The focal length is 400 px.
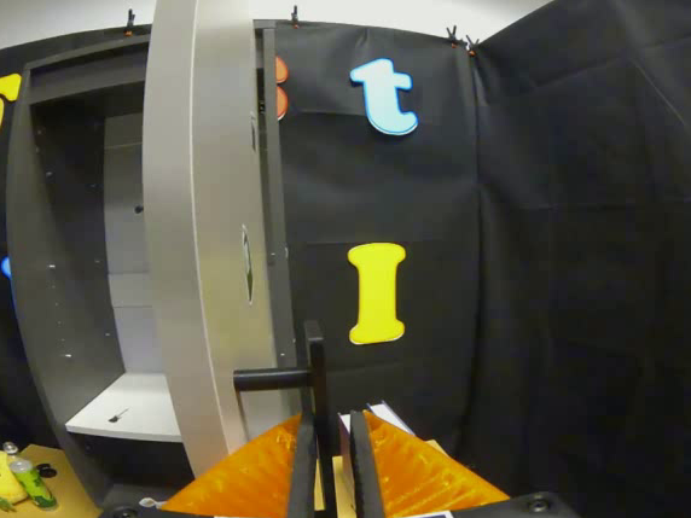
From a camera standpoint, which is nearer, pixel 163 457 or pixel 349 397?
pixel 163 457

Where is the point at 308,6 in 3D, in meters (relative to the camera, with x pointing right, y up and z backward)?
(-0.098, 0.849, -0.936)

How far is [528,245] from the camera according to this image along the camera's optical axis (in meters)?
0.95

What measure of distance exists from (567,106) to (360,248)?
665mm

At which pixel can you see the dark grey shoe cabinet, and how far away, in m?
[57,256], 0.483 m

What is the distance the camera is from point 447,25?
106.8 centimetres

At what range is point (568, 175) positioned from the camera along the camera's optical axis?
810mm

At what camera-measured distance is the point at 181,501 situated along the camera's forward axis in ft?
0.26

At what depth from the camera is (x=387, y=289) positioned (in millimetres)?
1034

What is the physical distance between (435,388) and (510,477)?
429 mm

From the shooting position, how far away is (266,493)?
0.09 metres

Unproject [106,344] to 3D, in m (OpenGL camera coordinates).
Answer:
(-0.435, -0.185, -0.618)

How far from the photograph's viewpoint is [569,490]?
75.0 cm

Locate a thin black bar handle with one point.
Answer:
(318,406)

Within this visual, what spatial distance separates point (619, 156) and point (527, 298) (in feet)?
1.57

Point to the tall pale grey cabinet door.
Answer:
(197, 197)

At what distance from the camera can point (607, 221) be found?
28.66 inches

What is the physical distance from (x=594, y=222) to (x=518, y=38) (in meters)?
0.61

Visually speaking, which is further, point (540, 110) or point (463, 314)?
point (463, 314)

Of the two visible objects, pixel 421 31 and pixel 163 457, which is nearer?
pixel 163 457
